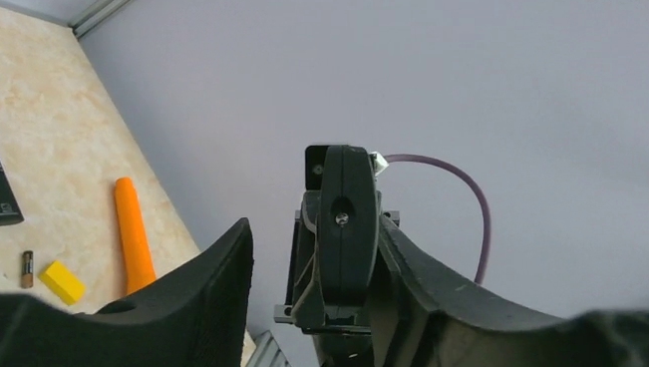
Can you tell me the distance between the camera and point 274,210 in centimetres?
84.5

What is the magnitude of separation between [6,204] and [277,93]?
478 millimetres

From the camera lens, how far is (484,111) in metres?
0.77

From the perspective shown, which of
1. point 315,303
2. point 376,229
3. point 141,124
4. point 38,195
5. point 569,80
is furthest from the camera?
point 141,124

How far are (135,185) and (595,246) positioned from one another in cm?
81.5

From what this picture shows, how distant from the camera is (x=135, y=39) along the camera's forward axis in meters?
0.84

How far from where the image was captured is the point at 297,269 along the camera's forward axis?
0.983 feet

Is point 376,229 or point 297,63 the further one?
point 297,63

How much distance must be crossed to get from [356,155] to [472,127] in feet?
2.34

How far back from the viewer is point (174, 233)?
0.77 meters

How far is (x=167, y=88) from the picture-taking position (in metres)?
0.84

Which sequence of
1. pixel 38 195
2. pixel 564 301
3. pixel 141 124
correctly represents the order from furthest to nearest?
1. pixel 141 124
2. pixel 564 301
3. pixel 38 195

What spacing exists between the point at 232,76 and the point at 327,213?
2.514ft

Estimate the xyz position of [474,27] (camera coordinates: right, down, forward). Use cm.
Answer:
(26.2, -27.4, 75.0)

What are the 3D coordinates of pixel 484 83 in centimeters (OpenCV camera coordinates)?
(28.1, -17.7, 76.0)

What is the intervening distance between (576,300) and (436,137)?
0.39 meters

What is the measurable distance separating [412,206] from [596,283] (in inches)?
13.88

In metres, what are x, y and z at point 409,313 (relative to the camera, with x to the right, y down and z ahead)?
(0.016, 0.024, 0.081)

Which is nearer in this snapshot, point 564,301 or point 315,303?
point 315,303

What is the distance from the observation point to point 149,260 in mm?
609

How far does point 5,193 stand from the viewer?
0.47 metres

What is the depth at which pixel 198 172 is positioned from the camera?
33.68 inches

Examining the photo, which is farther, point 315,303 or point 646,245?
point 646,245
